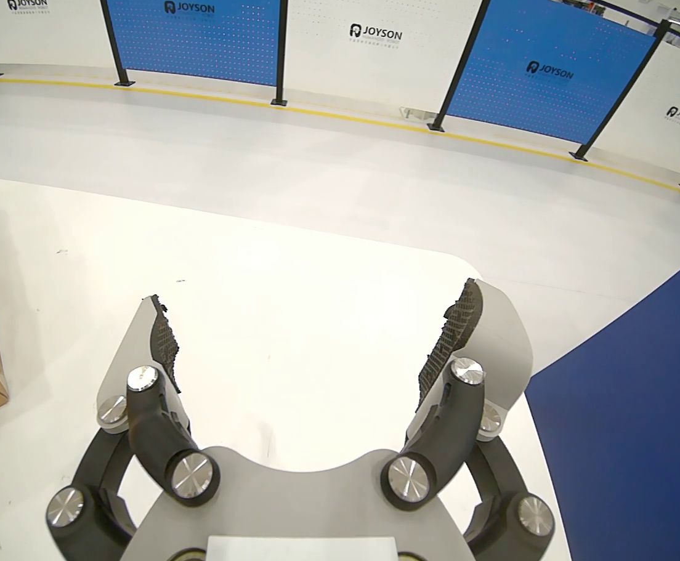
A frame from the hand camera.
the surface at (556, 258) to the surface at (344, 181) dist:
1.24 m
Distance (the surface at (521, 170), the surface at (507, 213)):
0.72 m
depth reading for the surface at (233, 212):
1.43 m
